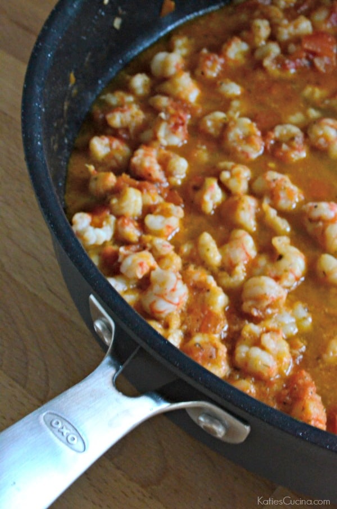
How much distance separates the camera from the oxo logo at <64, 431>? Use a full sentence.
The photo places the oxo logo at <64, 431> at a depth of 35.1 centimetres.
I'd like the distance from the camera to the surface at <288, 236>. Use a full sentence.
The photo places the surface at <288, 236> at a depth of 45.6 centimetres.
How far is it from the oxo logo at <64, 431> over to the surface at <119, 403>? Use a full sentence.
Going straight from the oxo logo at <64, 431> to the surface at <119, 403> covers 2.3 centimetres.
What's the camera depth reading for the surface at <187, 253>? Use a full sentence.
From where the picture was taken, the surface at <187, 253> is about 44.8 centimetres away.
